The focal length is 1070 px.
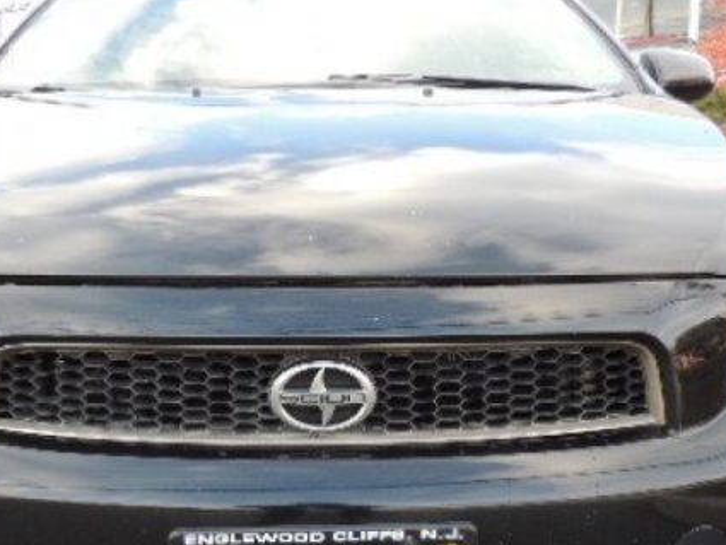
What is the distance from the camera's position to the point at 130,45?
2488mm

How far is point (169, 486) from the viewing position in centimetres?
130

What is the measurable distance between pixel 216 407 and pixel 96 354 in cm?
17

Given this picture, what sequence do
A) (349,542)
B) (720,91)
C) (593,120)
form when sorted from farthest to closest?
(720,91) → (593,120) → (349,542)

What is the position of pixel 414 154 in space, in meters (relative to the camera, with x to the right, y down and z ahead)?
(0.08, -0.19, 1.76)

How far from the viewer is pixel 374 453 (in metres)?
1.36

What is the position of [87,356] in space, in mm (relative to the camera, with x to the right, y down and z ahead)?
(-361, 109, 1380)

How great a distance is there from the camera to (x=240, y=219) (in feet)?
4.99

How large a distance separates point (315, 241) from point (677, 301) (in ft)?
1.62

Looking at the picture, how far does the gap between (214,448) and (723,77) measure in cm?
877

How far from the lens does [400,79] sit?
7.80ft

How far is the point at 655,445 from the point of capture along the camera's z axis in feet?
4.58

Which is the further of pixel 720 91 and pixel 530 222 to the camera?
pixel 720 91

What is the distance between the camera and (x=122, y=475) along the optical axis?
131 centimetres

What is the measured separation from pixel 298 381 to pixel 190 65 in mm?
1217

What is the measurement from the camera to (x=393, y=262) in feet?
4.72

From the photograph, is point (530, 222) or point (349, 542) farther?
point (530, 222)

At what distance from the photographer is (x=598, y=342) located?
4.67ft

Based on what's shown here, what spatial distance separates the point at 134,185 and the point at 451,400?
0.60m

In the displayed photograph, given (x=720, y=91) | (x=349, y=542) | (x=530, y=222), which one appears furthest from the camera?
(x=720, y=91)

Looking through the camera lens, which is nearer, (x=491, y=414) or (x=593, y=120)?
(x=491, y=414)

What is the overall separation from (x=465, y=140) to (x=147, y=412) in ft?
2.50

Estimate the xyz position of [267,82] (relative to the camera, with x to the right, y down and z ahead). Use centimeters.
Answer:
(-20, -39, 226)
